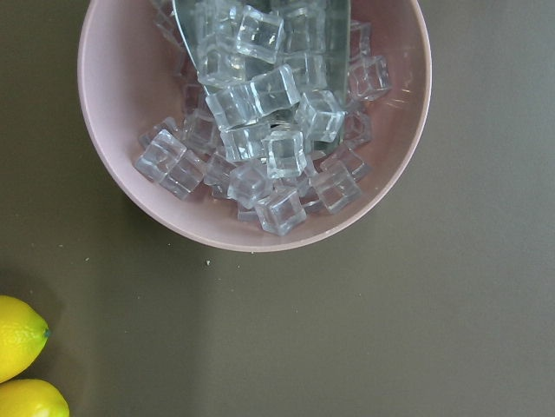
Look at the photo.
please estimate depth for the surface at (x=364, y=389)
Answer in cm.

34

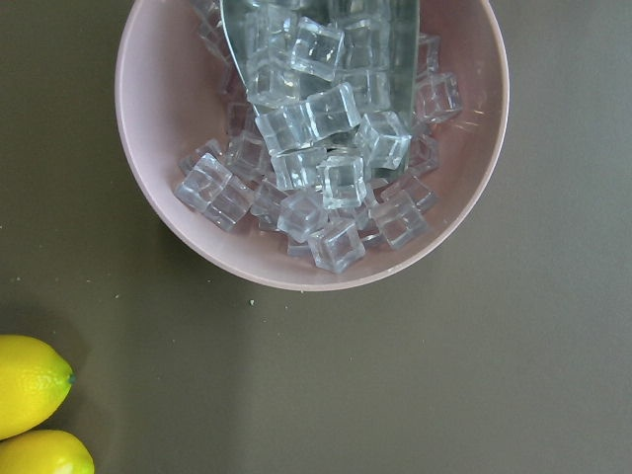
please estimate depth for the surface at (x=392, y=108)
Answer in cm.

25

